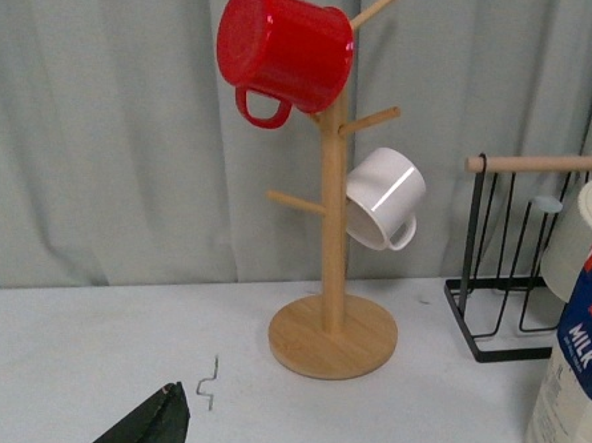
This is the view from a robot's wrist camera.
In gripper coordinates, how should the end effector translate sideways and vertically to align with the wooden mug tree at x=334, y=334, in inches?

The gripper should go 0.8 in left and 9.2 in down.

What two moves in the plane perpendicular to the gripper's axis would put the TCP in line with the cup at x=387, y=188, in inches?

Aligning the claw with the cup at x=387, y=188 in the gripper's own frame takes 1.0 in right and 3.7 in down.

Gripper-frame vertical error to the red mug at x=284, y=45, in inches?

For the arm to point straight at the red mug at x=284, y=45, its up/down shift in the tool frame is 1.2 in up.

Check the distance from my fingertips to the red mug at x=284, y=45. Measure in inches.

Approximately 11.2 in.

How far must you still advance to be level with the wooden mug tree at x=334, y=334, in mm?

Approx. 338 mm.

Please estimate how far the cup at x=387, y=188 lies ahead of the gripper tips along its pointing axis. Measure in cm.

It's 35.9 cm.

